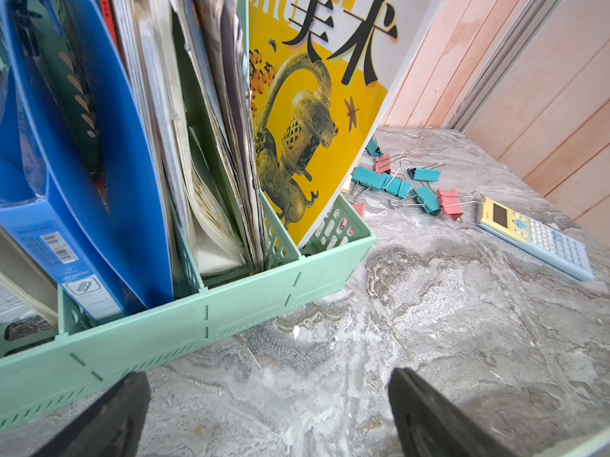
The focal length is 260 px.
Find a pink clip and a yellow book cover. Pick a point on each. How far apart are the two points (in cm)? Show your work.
Pink clip: at (447, 195), depth: about 40.5 cm
Yellow book cover: at (332, 54), depth: about 20.8 cm
Gap in the image plane: about 24.4 cm
Depth gap = 40.5 - 20.8 = 19.7 cm
Straight-line distance = sqrt(gap in the image plane^2 + depth gap^2) = sqrt(24.4^2 + 19.7^2) = 31.4 cm
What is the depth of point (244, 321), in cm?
23.1
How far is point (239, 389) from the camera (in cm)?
21.7
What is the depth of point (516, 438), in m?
0.23
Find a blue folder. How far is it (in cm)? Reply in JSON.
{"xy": [22, 198], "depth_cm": 10.3}
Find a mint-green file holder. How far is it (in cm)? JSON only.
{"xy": [9, 389], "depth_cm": 14.5}
